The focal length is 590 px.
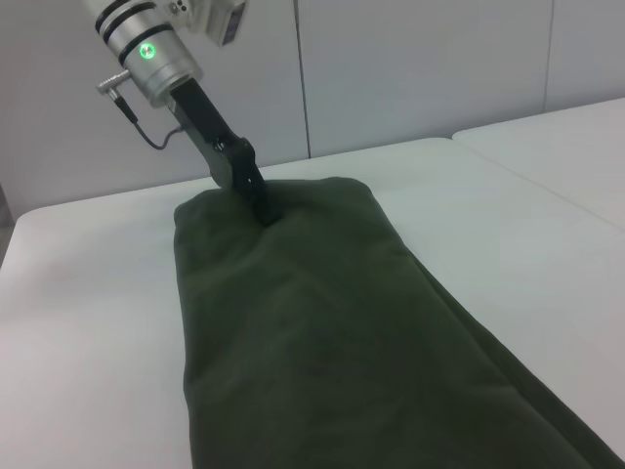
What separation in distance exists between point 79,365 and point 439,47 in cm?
65.0

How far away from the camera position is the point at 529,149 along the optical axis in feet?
2.61

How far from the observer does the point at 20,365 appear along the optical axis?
46.9cm

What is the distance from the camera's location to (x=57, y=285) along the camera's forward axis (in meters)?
0.58

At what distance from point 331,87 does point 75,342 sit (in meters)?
0.51

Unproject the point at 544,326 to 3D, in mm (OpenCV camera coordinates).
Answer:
(171, 69, 452)

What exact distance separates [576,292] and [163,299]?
35.6cm

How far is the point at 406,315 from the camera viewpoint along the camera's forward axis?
1.505 ft

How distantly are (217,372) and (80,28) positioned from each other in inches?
18.50

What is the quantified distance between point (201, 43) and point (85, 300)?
14.99 inches

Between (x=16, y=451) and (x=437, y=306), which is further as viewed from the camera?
(x=437, y=306)

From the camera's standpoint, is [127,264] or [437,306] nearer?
[437,306]

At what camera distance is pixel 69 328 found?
1.676 feet

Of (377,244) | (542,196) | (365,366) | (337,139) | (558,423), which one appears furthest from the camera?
(337,139)

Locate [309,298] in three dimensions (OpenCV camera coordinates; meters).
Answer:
(-0.007, 0.051, 0.487)

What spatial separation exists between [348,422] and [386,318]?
10.7 cm

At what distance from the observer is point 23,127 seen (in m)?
0.72

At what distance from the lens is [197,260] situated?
22.28 inches

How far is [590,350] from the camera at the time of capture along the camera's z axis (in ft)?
1.38

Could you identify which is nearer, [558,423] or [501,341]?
[558,423]

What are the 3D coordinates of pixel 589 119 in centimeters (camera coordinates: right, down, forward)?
(40.1, -17.2, 88.4)

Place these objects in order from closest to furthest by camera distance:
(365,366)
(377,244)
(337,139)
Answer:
1. (365,366)
2. (377,244)
3. (337,139)

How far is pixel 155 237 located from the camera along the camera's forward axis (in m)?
0.66
